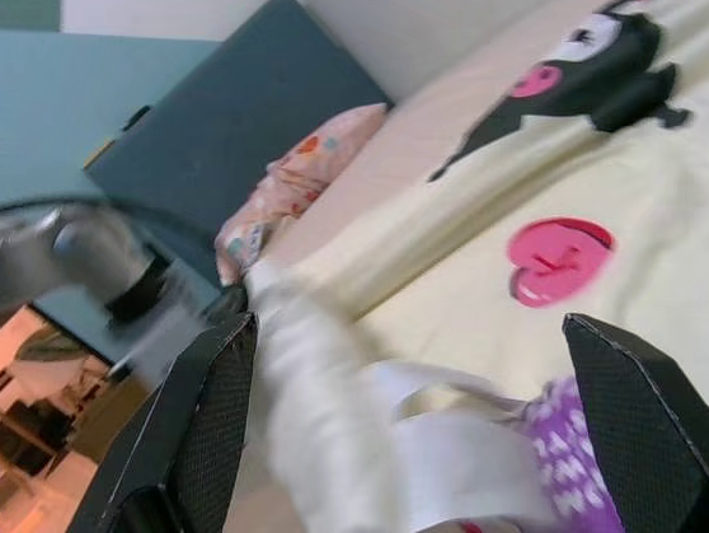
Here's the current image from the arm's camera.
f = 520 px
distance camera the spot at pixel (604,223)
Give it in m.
The spot at pixel (604,223) sits about 0.335 metres away.

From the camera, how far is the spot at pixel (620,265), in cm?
Maybe 29.9 centimetres.

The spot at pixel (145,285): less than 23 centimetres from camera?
No.

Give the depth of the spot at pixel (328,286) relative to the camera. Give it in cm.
It's about 45.5 centimetres away.

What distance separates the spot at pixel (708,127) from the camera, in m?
The spot at pixel (708,127) sits about 0.322 metres away.

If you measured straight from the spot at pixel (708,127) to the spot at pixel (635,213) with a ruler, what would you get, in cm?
Somewhere around 7.2 centimetres.

